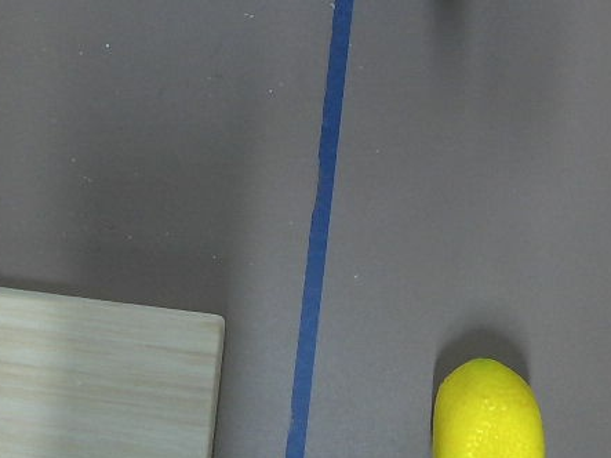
Prompt: Estimate the camera's range to the point at x=579, y=397.
[A] 8 centimeters
[B] 34 centimeters
[C] 4 centimeters
[D] 16 centimeters
Response: [B] 34 centimeters

Prompt: I want to know how far the point at x=495, y=207 is from the camera.
[A] 33 centimeters
[B] 125 centimeters
[C] 242 centimeters
[D] 65 centimeters
Response: [A] 33 centimeters

Prompt: What's the depth to the point at x=237, y=138?
[A] 58 centimeters
[B] 34 centimeters
Response: [B] 34 centimeters

Prompt: Tell me how far into the scene the point at x=581, y=64 sits, measured from the camera.
[A] 4 centimeters
[B] 32 centimeters
[C] 17 centimeters
[D] 9 centimeters
Response: [B] 32 centimeters

Prompt: Checking: how far is the point at x=237, y=138 from the point at x=403, y=166?
[A] 9 centimeters
[B] 6 centimeters
Response: [A] 9 centimeters

Prompt: Give an estimate of the distance between the point at x=579, y=397 and the point at x=531, y=100.
[A] 30 centimeters
[B] 16 centimeters
[C] 56 centimeters
[D] 105 centimeters
Response: [B] 16 centimeters

Prompt: Distance of the point at x=531, y=100 from the lens?
[A] 12 centimeters
[B] 33 centimeters
[C] 20 centimeters
[D] 8 centimeters
Response: [B] 33 centimeters

